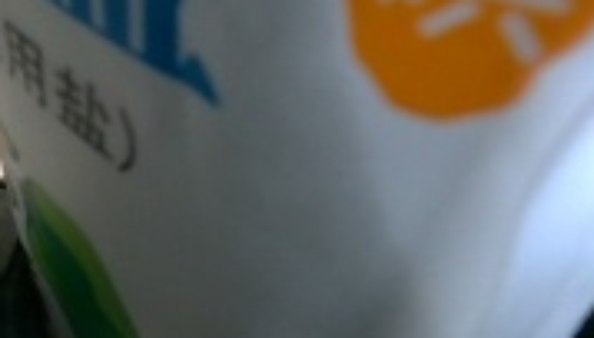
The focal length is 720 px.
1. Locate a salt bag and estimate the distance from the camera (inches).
x=326, y=160, 1.9 inches
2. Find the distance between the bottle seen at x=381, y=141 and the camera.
No bottle visible
